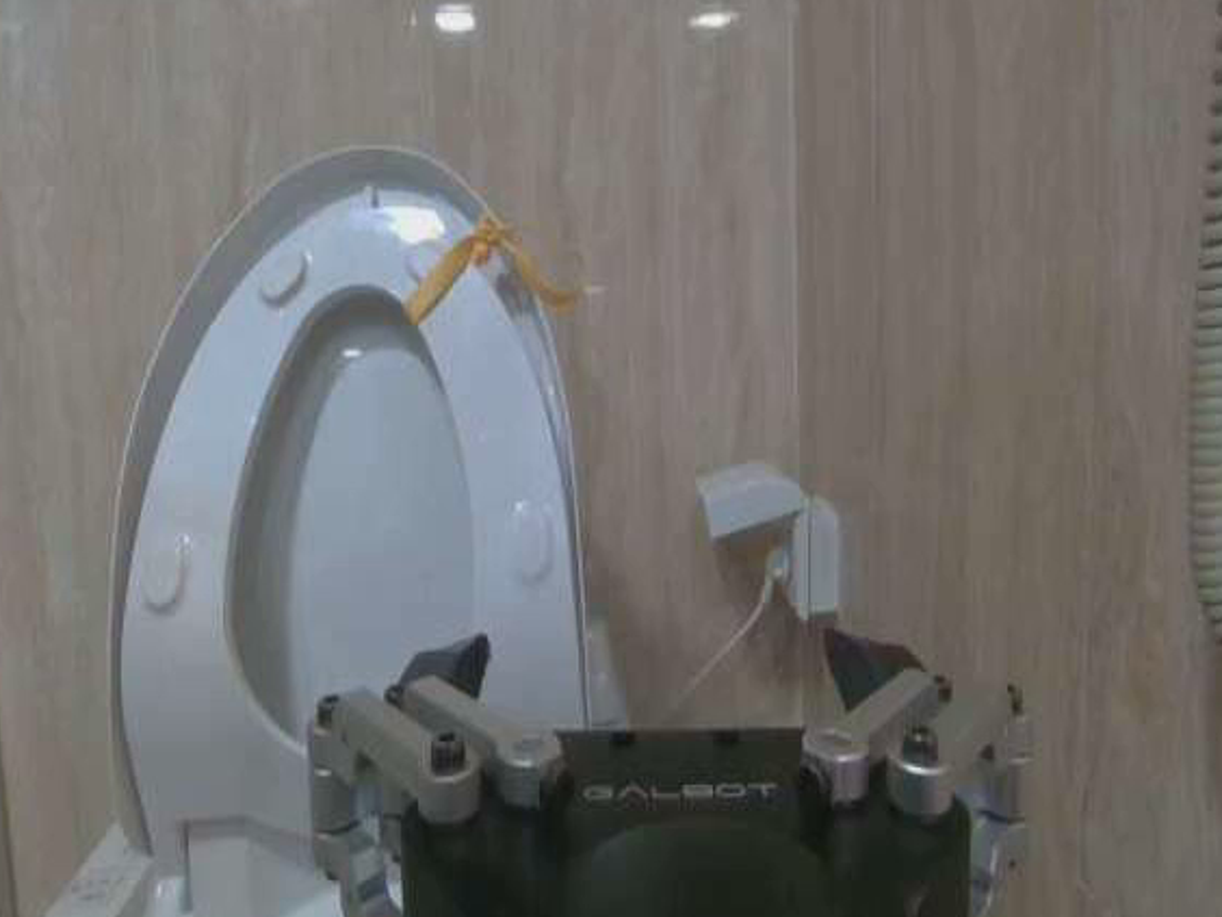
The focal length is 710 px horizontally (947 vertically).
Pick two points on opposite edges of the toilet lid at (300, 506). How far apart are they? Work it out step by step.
Physical size ~ 35.9 cm
Opposite edges: (119, 519), (573, 487)
Size in pixels = sqrt((573 - 119)**2 + (519 - 487)**2) = 455 px
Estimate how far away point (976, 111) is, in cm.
51.5
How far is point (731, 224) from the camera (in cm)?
92.3
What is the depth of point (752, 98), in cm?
90.9
